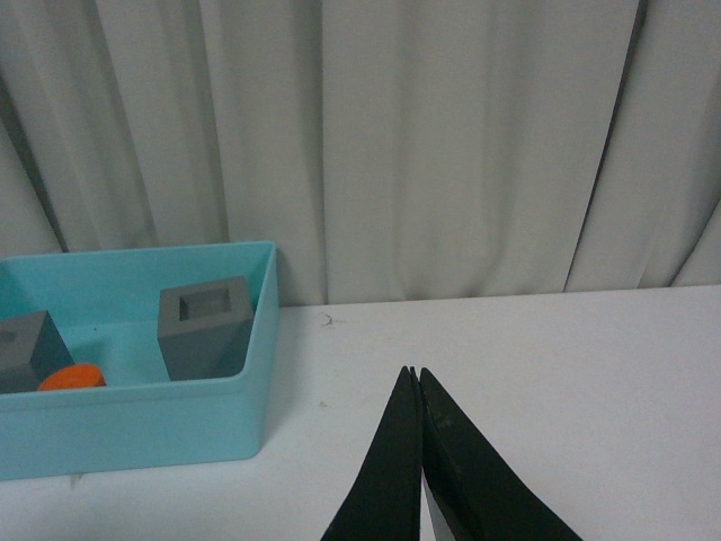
Q: Is point (584, 194) nearer to the point the photo was taken from than point (257, 321)?
A: No
Q: Please compare point (136, 448) and point (624, 414) and say which is nearer to the camera. Tell me briefly.
A: Point (136, 448).
Q: Is point (454, 479) or point (628, 409) the nearer one? Tell me briefly.
A: Going with point (454, 479).
Q: Looking at this photo, what's the depth of point (304, 300)? Answer in a sentence.
A: Its depth is about 23.4 inches.
Q: What distance is there between point (257, 321) and point (584, 194)? Tell me briefly.
A: Looks like 15.4 inches.
Q: what is distance between point (136, 448) and point (304, 300)
Tell me briefly.
A: Looks like 10.8 inches.
